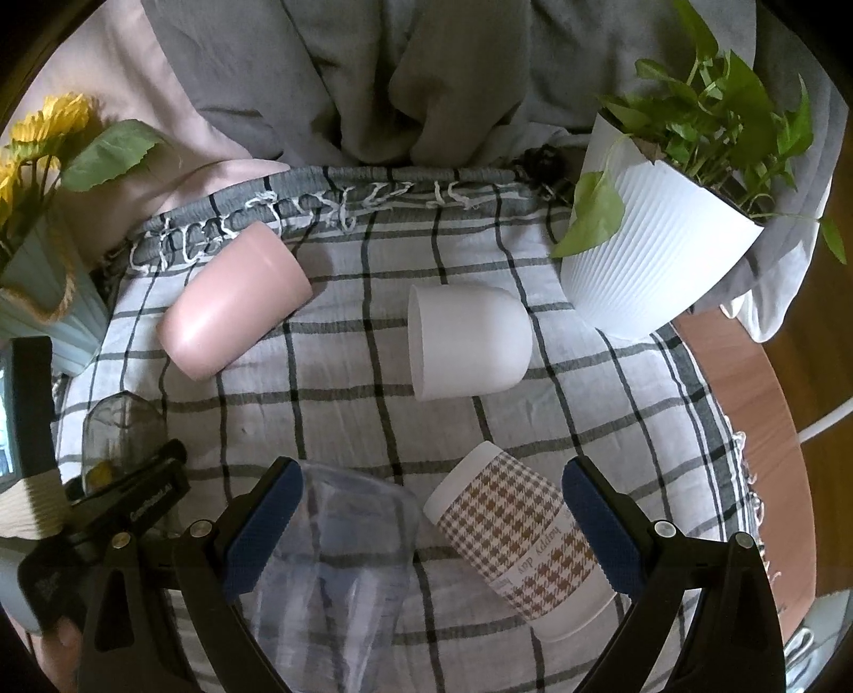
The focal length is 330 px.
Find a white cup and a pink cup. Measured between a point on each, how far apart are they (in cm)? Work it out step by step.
White cup: at (469, 335), depth ≈ 16.5 cm
Pink cup: at (253, 284), depth ≈ 18.3 cm
Difference across the image ≈ 13.7 cm
Depth difference = 18.3 - 16.5 = 1.8 cm
Straight-line distance = √(difference across the image² + depth difference²) = √(13.7² + 1.8²) = 13.8 cm
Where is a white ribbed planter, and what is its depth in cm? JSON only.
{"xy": [676, 241], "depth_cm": 14.1}
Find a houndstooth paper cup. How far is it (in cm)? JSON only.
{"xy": [507, 521], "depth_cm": 12.5}
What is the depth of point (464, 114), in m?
0.206
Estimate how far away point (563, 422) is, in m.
0.206
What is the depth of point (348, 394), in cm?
20.9
